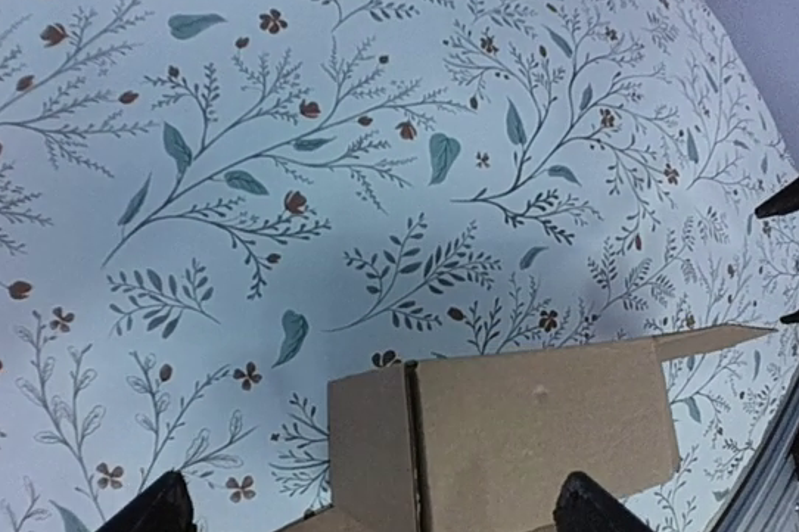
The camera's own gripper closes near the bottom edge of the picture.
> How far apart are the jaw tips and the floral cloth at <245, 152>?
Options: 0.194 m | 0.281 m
0.194 m
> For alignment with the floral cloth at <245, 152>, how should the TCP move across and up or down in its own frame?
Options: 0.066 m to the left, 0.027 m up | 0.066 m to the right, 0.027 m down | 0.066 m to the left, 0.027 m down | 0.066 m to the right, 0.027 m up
0.066 m to the left, 0.027 m up
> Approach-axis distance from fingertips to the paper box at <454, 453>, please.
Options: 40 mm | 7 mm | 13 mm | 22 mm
40 mm
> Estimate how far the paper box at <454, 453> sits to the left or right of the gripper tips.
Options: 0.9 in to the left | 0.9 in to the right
0.9 in to the right
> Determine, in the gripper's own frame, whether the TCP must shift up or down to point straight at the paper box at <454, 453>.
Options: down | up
down
